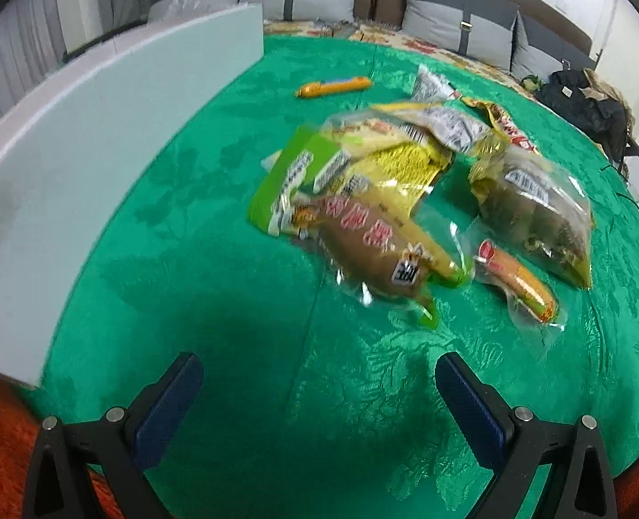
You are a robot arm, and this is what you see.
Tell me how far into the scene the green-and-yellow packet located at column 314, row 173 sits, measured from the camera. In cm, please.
About 13.7cm
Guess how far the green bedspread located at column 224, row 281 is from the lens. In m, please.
About 0.140m
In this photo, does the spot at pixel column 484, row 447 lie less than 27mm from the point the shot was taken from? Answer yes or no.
No
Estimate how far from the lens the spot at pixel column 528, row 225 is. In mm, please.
About 145mm
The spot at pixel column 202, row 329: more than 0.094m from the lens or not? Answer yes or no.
Yes
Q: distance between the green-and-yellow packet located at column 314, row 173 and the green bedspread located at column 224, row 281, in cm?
About 7.3cm
